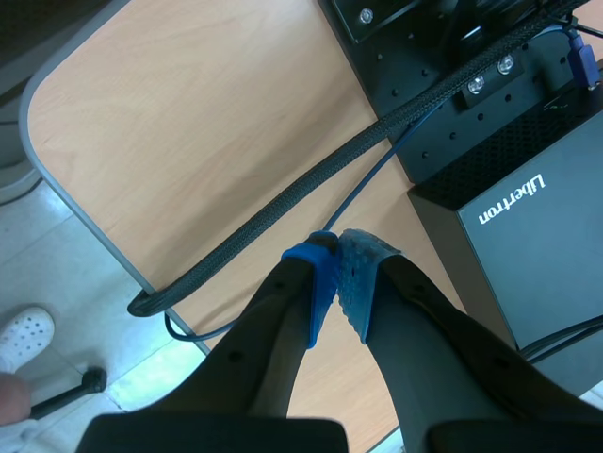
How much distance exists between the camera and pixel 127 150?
0.912 feet

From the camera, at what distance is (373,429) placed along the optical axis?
413mm

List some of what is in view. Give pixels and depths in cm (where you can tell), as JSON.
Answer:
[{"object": "wooden desk", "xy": [189, 124], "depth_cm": 28.2}, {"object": "black box", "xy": [528, 227], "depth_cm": 28.4}, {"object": "braided black cable", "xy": [311, 189]}]

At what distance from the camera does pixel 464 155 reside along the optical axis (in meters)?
0.329

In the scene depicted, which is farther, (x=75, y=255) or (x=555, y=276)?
(x=75, y=255)

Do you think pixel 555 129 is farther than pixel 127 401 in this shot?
No

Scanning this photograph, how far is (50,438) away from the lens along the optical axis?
1.104 metres

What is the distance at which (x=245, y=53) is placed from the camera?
0.908 ft

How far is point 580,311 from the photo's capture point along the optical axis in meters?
0.322

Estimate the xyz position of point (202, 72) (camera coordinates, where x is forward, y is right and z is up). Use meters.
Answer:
(0.274, -0.076, 0.120)

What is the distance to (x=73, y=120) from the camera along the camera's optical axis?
26.4cm

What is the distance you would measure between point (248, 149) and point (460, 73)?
6.50 inches

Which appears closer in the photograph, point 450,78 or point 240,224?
point 450,78

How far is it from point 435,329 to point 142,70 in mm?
274

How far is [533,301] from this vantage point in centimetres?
30.7

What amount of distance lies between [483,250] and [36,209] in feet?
3.338

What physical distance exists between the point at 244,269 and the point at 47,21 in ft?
1.144

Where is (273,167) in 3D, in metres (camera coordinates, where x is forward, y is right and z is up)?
(0.305, -0.025, 0.054)
